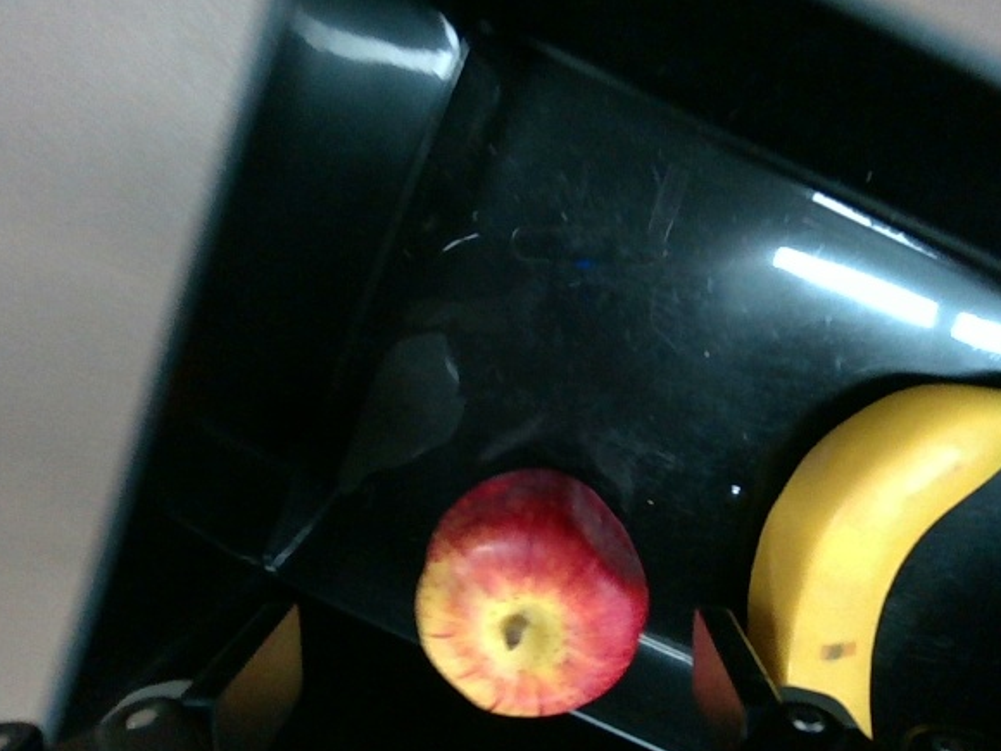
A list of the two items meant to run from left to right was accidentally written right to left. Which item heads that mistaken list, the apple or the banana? The banana
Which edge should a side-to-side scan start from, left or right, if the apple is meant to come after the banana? Right
